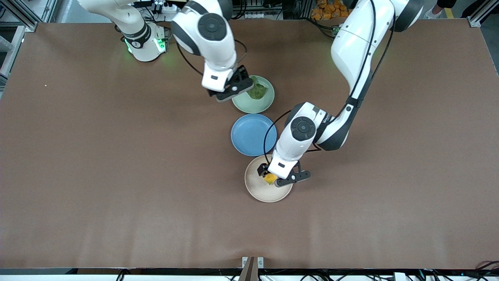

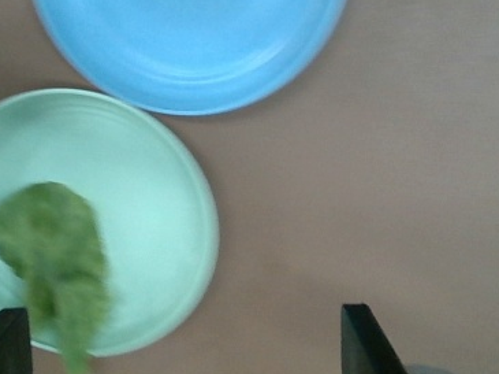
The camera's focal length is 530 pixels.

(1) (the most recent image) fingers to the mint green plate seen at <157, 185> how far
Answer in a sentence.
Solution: It measures 8.1 inches.
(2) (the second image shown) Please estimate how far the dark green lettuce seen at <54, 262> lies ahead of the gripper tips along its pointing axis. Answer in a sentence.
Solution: The dark green lettuce seen at <54, 262> is 7.8 inches ahead.
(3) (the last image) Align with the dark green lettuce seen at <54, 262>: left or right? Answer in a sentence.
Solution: It's left for the dark green lettuce seen at <54, 262>.
